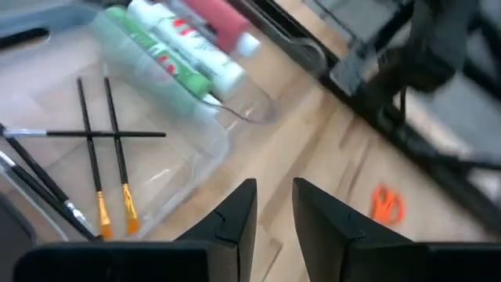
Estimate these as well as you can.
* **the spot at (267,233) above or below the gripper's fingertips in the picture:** below
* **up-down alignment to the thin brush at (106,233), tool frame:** down by 0.10 m
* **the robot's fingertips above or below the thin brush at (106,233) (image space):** above
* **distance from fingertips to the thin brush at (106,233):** 0.19 m
